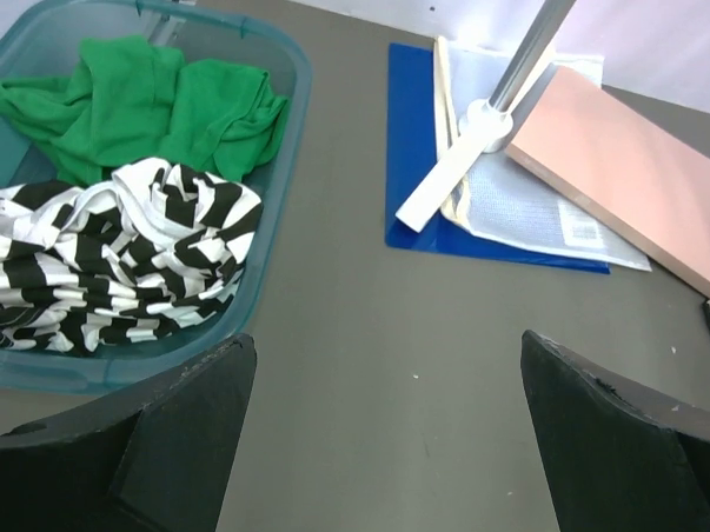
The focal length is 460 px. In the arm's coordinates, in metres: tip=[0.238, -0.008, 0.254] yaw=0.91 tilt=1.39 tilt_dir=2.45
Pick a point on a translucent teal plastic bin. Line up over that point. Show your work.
Translucent teal plastic bin: pixel (40, 46)
Spot straight below the gripper: (323, 458)
Offset right in the image ~ -0.274 m
Offset up in the image ~ 0.310 m
Image right, in the arm's axes = (cos(yaw), sin(yaw)) = (cos(0.91), sin(0.91)) = (0.614, 0.790)
Image up, in the arm's axes = (-sin(yaw), cos(yaw)) = (-0.790, 0.614)
Move = offset right * image right + offset up * image up = -0.274 * (0.614, 0.790) + 0.310 * (-0.790, 0.614) = (-0.413, -0.026) m
Goal = tip + move = (0.238, -0.008) + (-0.413, -0.026) = (-0.175, -0.034) m
Distance to move = sqrt((-0.413)**2 + (-0.026)**2) = 0.414 m
Lined up before moving (within 0.02 m)? 0.414 >= 0.02, so no
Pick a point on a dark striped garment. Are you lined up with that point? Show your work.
Dark striped garment: pixel (126, 259)
Spot straight below the gripper: (323, 458)
Offset right in the image ~ -0.163 m
Offset up in the image ~ 0.127 m
Image right, in the arm's axes = (cos(yaw), sin(yaw)) = (cos(0.91), sin(0.91)) = (0.614, 0.790)
Image up, in the arm's axes = (-sin(yaw), cos(yaw)) = (-0.790, 0.614)
Move = offset right * image right + offset up * image up = -0.163 * (0.614, 0.790) + 0.127 * (-0.790, 0.614) = (-0.200, -0.051) m
Goal = tip + move = (0.238, -0.008) + (-0.200, -0.051) = (0.038, -0.059) m
Distance to move = sqrt((-0.200)**2 + (-0.051)**2) = 0.206 m
Lined up (within 0.02 m)? 0.206 >= 0.02, so no
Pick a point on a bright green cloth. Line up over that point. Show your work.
Bright green cloth: pixel (132, 102)
Spot straight below the gripper: (323, 458)
Offset right in the image ~ -0.187 m
Offset up in the image ~ 0.260 m
Image right, in the arm's axes = (cos(yaw), sin(yaw)) = (cos(0.91), sin(0.91)) = (0.614, 0.790)
Image up, in the arm's axes = (-sin(yaw), cos(yaw)) = (-0.790, 0.614)
Move = offset right * image right + offset up * image up = -0.187 * (0.614, 0.790) + 0.260 * (-0.790, 0.614) = (-0.320, 0.012) m
Goal = tip + move = (0.238, -0.008) + (-0.320, 0.012) = (-0.082, 0.004) m
Distance to move = sqrt((-0.320)**2 + 0.012**2) = 0.320 m
Lined up before moving (within 0.02 m)? 0.320 >= 0.02, so no
